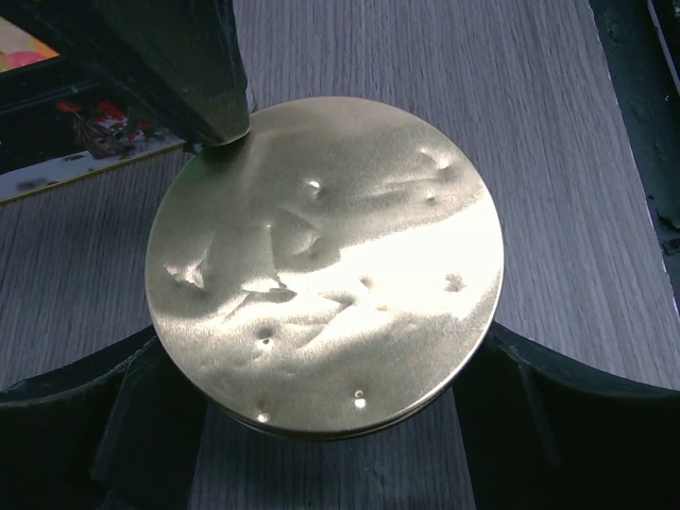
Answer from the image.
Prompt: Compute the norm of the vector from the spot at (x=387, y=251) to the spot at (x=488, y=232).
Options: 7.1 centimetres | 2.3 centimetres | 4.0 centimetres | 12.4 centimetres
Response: 2.3 centimetres

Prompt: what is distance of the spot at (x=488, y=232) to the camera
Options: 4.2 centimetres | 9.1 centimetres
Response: 9.1 centimetres

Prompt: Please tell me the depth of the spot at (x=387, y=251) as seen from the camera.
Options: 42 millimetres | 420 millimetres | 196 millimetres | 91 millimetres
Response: 91 millimetres

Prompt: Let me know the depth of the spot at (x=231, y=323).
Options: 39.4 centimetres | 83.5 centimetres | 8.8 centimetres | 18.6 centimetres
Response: 8.8 centimetres

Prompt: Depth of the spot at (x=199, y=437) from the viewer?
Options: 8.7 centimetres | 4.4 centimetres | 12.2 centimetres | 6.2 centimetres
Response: 12.2 centimetres

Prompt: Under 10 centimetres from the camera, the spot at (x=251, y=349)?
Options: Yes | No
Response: Yes

